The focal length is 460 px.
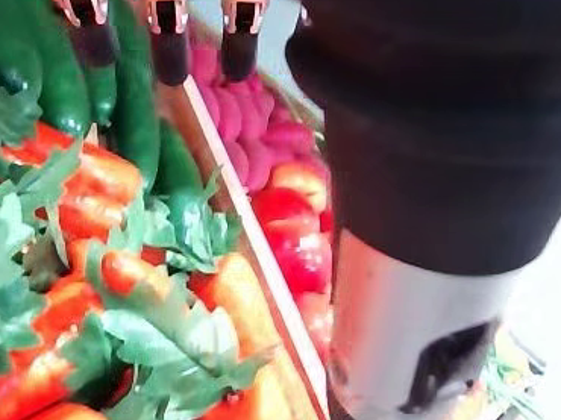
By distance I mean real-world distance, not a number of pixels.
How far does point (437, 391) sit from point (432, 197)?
1.64 inches

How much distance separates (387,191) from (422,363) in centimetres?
3.4

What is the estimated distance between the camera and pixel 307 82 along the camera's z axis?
0.208 ft

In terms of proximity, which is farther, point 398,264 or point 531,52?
point 398,264

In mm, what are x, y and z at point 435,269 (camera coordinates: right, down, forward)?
(22, 8, 71)

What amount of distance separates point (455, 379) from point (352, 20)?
6.4 centimetres

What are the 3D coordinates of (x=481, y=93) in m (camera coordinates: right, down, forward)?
(0.023, -0.013, 0.055)

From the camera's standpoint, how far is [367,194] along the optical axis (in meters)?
0.068

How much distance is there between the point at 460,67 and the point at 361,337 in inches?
1.93

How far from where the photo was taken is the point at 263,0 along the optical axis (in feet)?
0.479

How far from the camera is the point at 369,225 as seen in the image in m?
0.071

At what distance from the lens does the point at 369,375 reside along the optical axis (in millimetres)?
88

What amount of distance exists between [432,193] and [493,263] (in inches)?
0.61

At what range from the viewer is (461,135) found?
0.185ft

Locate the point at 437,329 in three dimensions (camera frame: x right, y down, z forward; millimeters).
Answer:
(24, 19, 78)

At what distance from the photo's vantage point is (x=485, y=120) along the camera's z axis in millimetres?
56

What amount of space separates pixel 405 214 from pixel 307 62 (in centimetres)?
2.5

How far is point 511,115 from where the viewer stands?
5.6 centimetres

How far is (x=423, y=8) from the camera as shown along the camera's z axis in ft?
0.162
